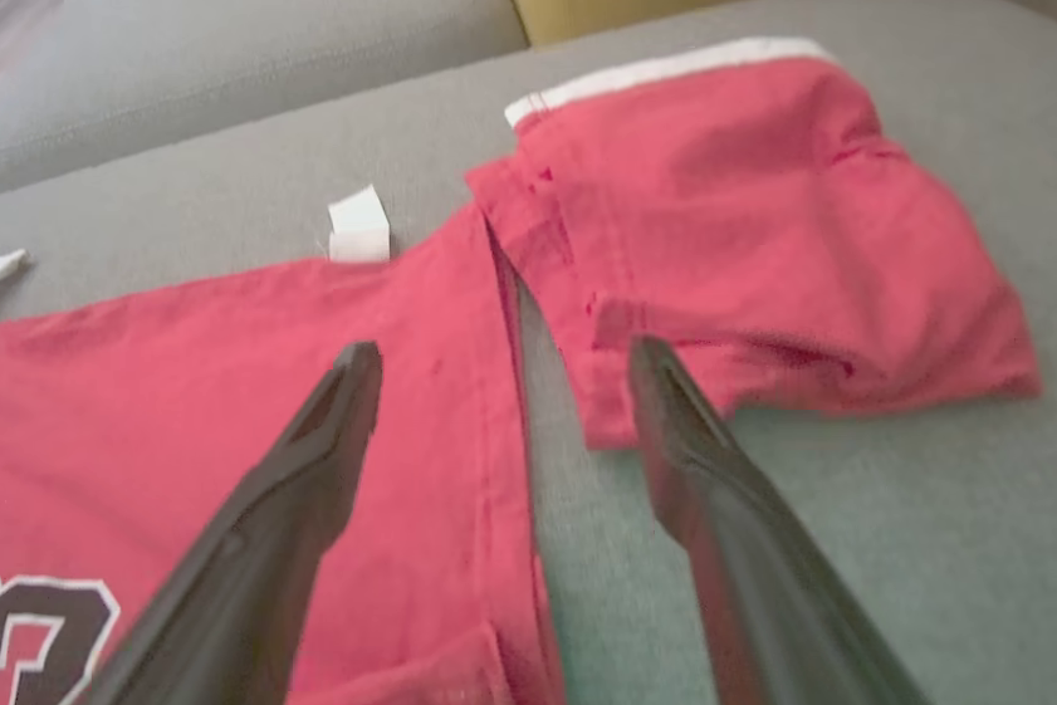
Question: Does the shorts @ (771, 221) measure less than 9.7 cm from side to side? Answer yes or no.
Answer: no

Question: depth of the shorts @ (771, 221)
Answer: 7.9 in

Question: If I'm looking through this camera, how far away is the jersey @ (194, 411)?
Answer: 9.4 in

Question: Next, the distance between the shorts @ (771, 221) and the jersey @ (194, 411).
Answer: 8.6 in

